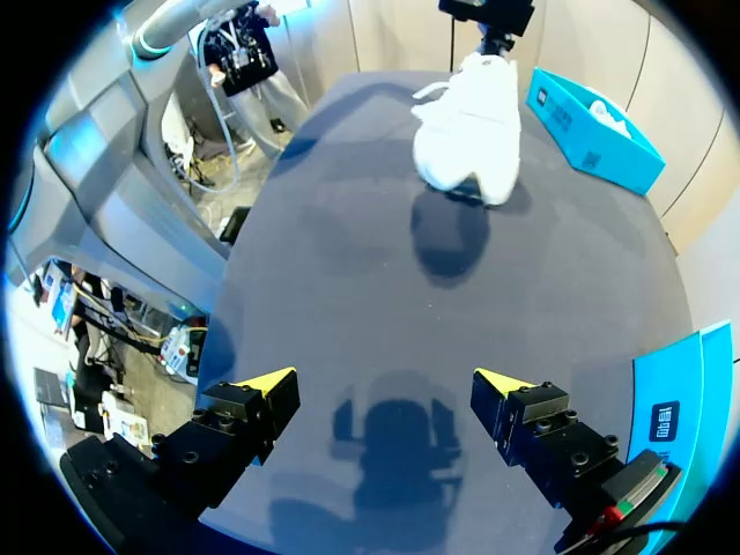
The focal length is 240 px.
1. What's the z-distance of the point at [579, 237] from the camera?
approx. 0.302 m
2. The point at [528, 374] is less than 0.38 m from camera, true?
yes
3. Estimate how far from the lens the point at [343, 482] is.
approx. 0.199 m
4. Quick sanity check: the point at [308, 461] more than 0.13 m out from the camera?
yes
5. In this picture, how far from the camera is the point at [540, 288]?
approx. 0.274 m
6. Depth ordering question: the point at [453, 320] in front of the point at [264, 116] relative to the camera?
yes
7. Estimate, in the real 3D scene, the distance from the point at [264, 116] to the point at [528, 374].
approx. 1.870 m
